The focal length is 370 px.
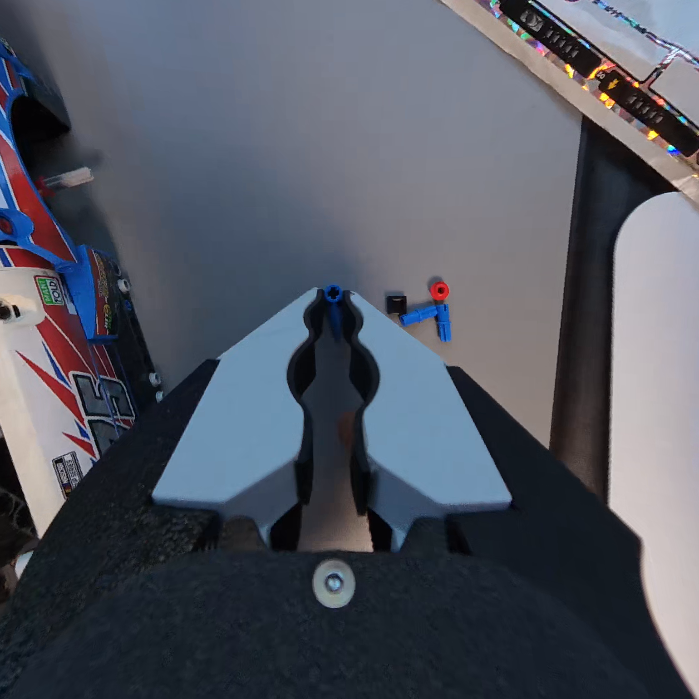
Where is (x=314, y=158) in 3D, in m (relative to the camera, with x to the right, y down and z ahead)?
(-0.015, -0.082, 0.151)

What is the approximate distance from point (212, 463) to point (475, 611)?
0.049m

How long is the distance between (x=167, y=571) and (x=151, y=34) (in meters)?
0.196

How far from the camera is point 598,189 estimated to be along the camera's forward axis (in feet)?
0.531

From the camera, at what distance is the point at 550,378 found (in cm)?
16.4

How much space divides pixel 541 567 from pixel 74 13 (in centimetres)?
23.9

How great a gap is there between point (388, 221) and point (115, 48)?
0.135 metres

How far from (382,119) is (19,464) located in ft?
0.582

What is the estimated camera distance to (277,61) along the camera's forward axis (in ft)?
0.484

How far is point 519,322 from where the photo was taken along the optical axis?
0.162 metres

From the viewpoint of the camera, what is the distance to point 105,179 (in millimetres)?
144

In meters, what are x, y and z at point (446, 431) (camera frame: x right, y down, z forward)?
(0.020, 0.017, 0.078)

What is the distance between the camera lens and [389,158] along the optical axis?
154mm

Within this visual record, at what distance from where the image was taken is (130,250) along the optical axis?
14.6 cm

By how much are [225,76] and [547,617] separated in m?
0.195

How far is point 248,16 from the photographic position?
0.477 feet

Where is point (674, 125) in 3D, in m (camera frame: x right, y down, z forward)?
(0.134, -0.093, 0.150)

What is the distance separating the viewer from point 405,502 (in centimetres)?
7.1
